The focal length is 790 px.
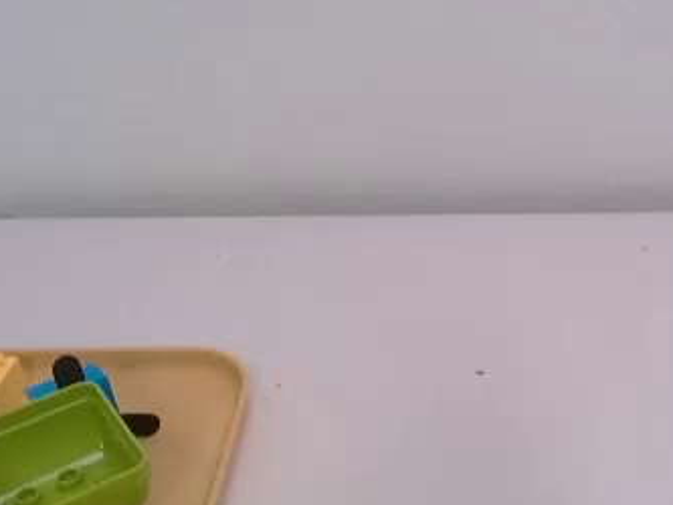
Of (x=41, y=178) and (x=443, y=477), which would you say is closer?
(x=443, y=477)

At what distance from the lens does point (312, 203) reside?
1.954ft

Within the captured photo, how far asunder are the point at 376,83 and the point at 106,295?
0.222 meters

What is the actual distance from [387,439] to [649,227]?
0.884 feet

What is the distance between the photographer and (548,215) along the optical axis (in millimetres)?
552

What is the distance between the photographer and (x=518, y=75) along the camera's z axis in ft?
1.748

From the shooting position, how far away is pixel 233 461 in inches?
14.60

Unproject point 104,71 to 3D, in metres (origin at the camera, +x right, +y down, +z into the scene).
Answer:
(-0.152, -0.120, 0.561)

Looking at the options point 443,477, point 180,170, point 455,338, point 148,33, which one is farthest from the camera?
point 180,170

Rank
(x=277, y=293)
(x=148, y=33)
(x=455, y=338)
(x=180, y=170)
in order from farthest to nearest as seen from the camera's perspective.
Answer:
1. (x=180, y=170)
2. (x=148, y=33)
3. (x=277, y=293)
4. (x=455, y=338)

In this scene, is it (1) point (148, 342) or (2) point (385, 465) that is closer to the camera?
(2) point (385, 465)

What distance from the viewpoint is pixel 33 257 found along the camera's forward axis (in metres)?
0.548

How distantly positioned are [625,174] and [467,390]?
25.4 centimetres

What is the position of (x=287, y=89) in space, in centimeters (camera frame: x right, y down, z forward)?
(-3.1, -11.0, 55.5)

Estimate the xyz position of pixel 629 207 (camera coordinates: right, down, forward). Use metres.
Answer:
(0.221, -0.035, 0.573)

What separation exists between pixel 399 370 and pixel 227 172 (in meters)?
0.238

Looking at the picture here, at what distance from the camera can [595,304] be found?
45.4cm

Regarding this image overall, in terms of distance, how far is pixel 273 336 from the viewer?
452 mm

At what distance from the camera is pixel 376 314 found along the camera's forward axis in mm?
461

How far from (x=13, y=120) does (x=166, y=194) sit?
111 mm

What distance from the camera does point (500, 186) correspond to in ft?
1.888

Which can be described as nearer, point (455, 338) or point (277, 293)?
point (455, 338)

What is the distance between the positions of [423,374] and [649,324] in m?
0.137
